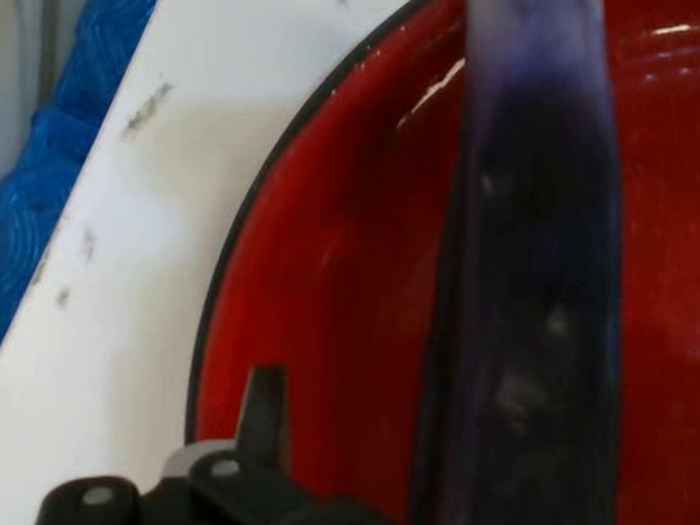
Input: The eggplant at column 542, row 237 is how far from the camera, in mm?
Output: 192 millimetres.
Input: quick check: point column 397, row 36 or point column 370, row 473 closer to cam?
Output: That would be point column 397, row 36.
Input: Report the point-to-point distance between the eggplant at column 542, row 237 and point column 525, row 263. Use mm.
Output: Around 6 millimetres, point to point.
Input: Which is more close to camera, point column 525, row 263 or point column 198, row 190?
Output: I'd say point column 525, row 263.
